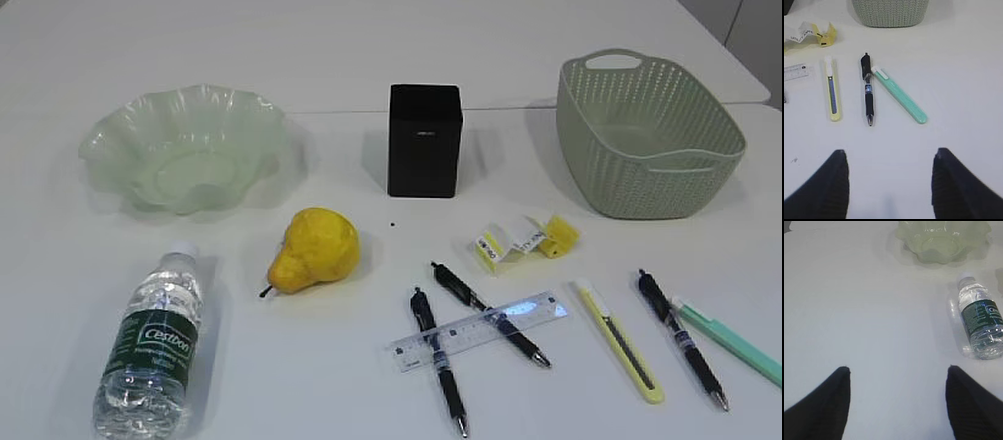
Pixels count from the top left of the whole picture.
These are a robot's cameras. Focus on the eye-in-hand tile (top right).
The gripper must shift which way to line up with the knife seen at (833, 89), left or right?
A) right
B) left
B)
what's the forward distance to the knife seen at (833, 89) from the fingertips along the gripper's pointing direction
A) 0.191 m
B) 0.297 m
B)
